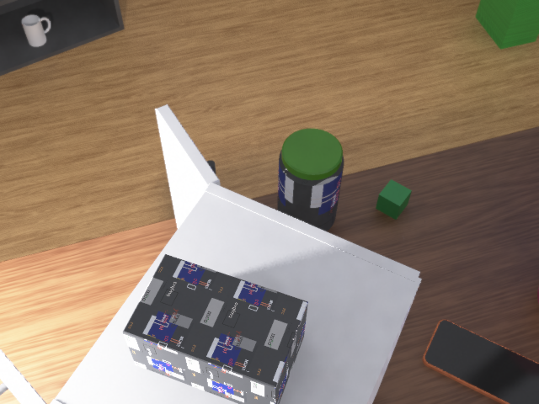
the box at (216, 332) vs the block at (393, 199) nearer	box
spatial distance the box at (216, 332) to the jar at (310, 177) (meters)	0.379
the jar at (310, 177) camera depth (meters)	0.830
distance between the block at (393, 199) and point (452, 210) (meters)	0.099
